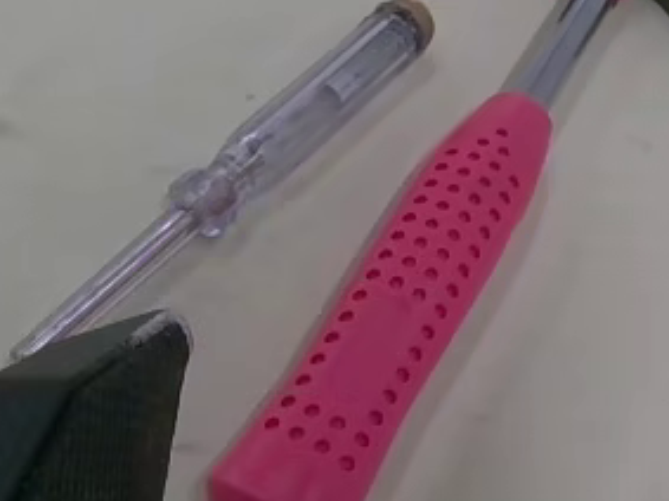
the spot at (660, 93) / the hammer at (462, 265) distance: 9cm
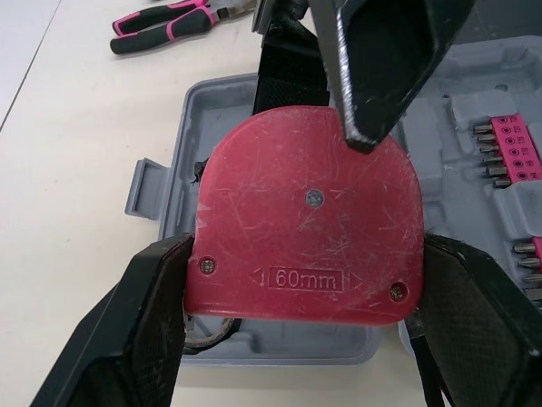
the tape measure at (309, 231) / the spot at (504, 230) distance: 15cm
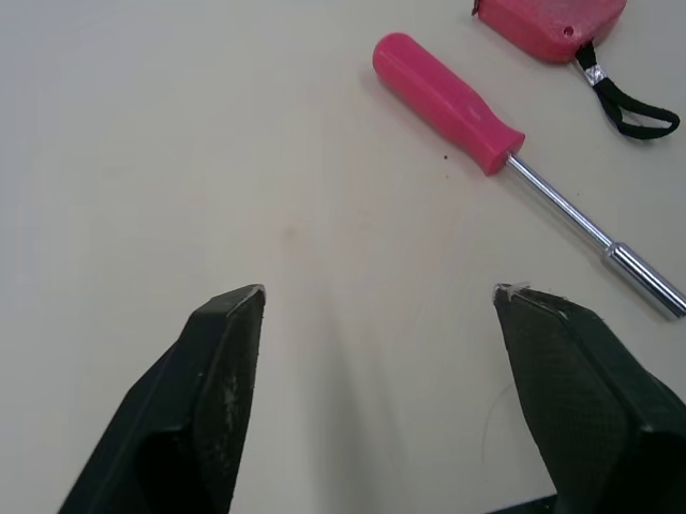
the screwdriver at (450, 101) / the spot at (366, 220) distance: 7cm
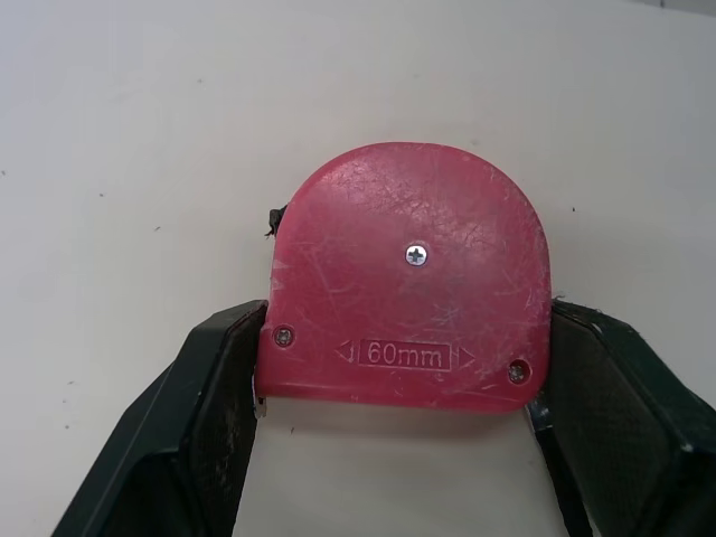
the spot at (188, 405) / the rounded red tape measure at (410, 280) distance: 5cm
